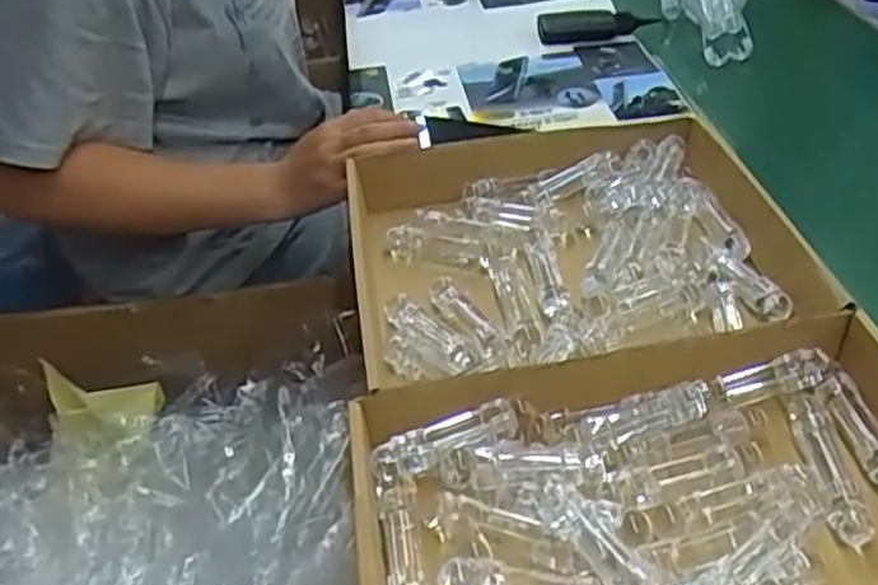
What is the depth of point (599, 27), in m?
0.995
